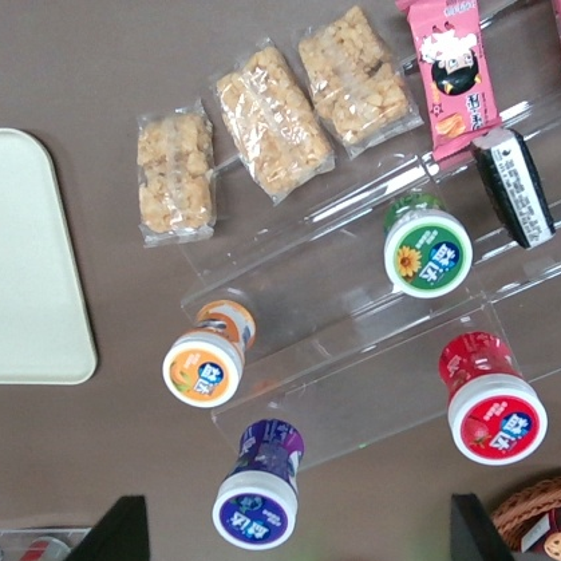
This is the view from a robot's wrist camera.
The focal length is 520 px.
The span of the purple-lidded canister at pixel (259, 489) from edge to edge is 1.9 inches.
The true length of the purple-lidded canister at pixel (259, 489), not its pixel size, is 3.7 inches.
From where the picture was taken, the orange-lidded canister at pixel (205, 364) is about 14.4 inches away.
